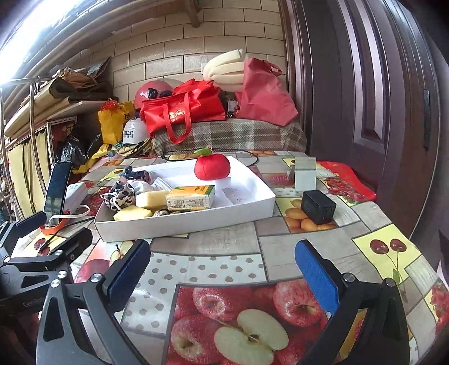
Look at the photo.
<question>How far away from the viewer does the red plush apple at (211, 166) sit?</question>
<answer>About 30.2 cm.</answer>
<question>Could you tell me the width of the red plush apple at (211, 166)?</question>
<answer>Probably around 6.3 cm.</answer>
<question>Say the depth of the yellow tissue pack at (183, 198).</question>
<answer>Depth: 26.3 cm.</answer>
